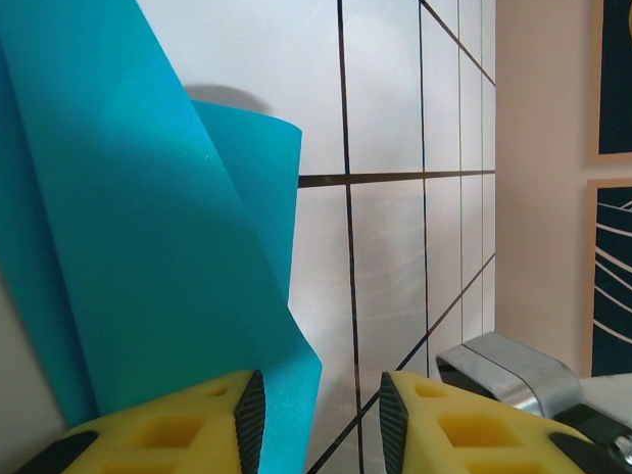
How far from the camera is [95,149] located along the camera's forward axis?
0.225ft

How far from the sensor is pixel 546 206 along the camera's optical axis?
1.717 ft

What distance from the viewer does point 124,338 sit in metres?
0.075

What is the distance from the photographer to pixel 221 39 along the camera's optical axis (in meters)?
0.099

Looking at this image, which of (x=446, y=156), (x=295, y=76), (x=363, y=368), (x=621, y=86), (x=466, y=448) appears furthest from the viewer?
(x=621, y=86)

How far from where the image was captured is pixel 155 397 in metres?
0.079

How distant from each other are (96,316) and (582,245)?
58.2 cm

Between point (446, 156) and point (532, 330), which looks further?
point (532, 330)

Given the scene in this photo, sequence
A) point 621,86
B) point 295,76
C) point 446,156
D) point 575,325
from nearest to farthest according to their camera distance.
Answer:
point 295,76, point 446,156, point 621,86, point 575,325

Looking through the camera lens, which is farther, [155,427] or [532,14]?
[532,14]

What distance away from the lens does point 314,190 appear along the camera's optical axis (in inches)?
5.43

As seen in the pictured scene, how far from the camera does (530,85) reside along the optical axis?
1.674 ft

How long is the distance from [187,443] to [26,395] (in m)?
0.027

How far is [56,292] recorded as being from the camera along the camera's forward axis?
6.8cm

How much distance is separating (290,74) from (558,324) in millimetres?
559

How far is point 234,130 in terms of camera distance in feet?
0.302

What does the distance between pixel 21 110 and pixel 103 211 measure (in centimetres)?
1.9

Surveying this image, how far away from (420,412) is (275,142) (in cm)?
6.9

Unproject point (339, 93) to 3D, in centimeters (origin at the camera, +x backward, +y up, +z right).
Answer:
(-15.1, 5.4, 0.9)

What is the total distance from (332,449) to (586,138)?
0.513 meters

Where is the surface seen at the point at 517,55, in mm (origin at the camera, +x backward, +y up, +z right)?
(-511, 230, 256)

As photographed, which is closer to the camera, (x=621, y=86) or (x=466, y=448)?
(x=466, y=448)

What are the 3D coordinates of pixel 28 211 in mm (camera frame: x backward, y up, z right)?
(-64, 4, -46)
